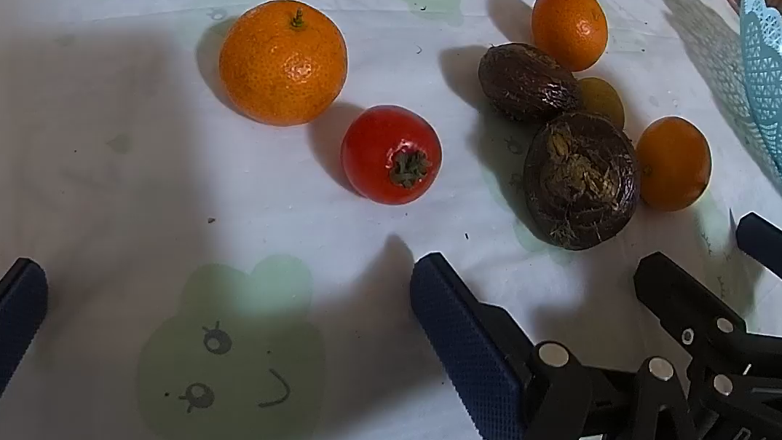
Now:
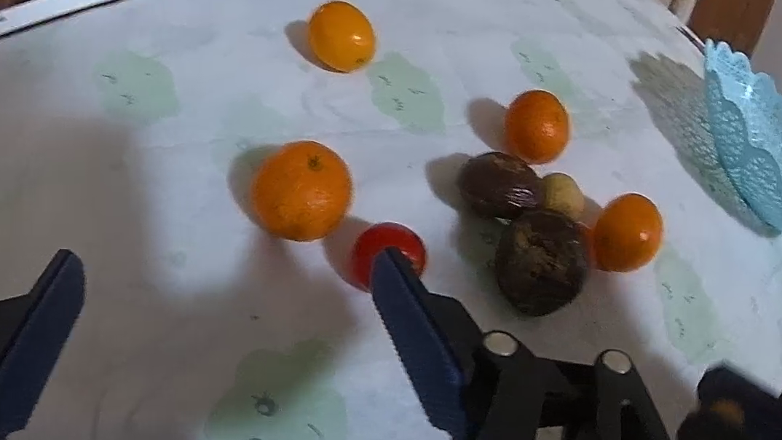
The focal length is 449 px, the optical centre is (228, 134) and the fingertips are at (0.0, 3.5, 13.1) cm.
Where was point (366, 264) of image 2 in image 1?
[359, 161]
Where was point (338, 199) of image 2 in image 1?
[326, 70]
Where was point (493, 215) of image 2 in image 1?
[521, 117]
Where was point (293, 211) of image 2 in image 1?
[266, 81]
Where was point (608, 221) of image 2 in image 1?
[651, 145]
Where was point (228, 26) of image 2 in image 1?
out of view
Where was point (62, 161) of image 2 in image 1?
[9, 38]
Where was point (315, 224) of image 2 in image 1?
[294, 100]
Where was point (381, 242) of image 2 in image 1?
[381, 131]
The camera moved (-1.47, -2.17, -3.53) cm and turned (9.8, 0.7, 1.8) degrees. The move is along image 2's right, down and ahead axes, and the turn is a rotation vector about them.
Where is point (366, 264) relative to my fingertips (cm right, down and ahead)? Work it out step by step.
In image 1: (359, 161)
Lens distortion: too large to triangulate
Depth by eye ≈ 14.9 cm
Right of the camera ≈ 4.9 cm
Down from the camera ≈ 4.6 cm
From the fingertips = (right, down, depth) − fingertips = (4.9, 4.6, 14.9) − (0.0, 3.5, 13.1) = (4.9, 1.1, 1.8) cm
Between the fingers? maybe
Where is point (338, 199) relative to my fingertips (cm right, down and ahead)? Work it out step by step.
In image 1: (326, 70)
Lens distortion: small
Without the rotation = (326, 70) rotated by (-9.8, -0.7, -1.8) degrees = (318, 144)
Parallax in y = 144 − 199 = -55 px
Pixels from centre = 144 − 134 = 10 px
Depth = (focal length × move down − pixels from centre × move ahead) / parallax = (449 × (-2.17) − 10 × (-3.53)) / (-55) = (-974.33 − (-35.3)) / (-55) = -939.03 / (-55) = 17.1 cm
Right of the camera ≈ 4.3 cm
Down from the camera ≈ 2.6 cm
From the fingertips = (right, down, depth) − fingertips = (4.3, 2.6, 17.1) − (0.0, 3.5, 13.1) = (4.3, -0.9, 4.0) cm
Between the fingers? no
